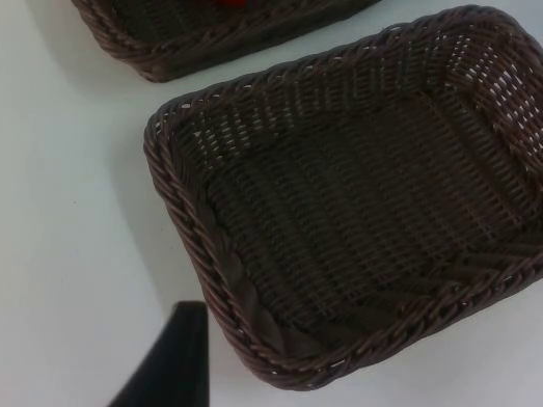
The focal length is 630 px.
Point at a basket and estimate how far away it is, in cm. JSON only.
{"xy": [350, 189], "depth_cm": 44.8}
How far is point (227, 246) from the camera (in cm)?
40.8
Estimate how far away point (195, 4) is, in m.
0.51
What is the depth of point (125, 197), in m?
0.44
